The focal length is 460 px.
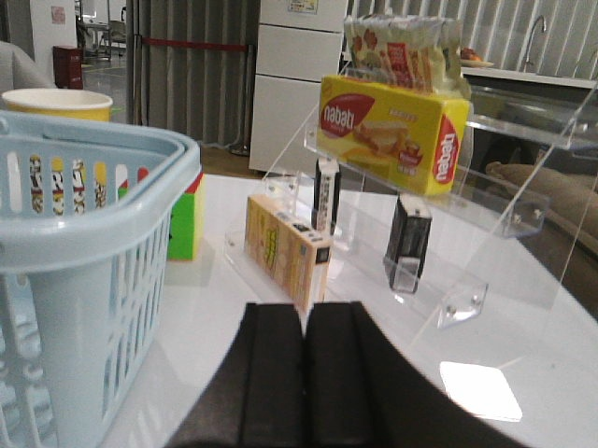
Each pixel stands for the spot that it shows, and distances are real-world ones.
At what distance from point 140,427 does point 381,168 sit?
33.1cm

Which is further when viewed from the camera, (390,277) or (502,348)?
(502,348)

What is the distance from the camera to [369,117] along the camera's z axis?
0.502 meters

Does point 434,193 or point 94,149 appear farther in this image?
point 434,193

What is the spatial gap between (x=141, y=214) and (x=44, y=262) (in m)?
0.052

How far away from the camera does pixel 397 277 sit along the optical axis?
0.407 metres

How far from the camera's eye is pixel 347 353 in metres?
0.095

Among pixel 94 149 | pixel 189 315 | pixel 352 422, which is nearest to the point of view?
pixel 352 422

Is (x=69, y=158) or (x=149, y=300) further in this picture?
(x=69, y=158)

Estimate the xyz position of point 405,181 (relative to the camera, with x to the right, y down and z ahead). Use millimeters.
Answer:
(112, -32, 471)

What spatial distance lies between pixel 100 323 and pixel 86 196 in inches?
7.32

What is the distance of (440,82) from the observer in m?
0.481

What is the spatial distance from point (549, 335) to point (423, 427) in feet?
1.746

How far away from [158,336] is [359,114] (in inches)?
12.36

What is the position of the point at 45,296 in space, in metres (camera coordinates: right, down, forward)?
(-0.127, 0.042, 0.235)

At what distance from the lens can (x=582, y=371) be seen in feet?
1.521

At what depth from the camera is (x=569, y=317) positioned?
0.560 m

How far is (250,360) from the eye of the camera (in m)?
0.090

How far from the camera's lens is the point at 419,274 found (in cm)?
40.5

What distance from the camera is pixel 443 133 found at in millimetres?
431

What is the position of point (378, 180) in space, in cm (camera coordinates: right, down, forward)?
(9.1, -3.6, 50.6)

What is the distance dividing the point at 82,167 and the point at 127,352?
0.575 feet

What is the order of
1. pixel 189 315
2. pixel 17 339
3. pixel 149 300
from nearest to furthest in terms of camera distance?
pixel 17 339
pixel 149 300
pixel 189 315
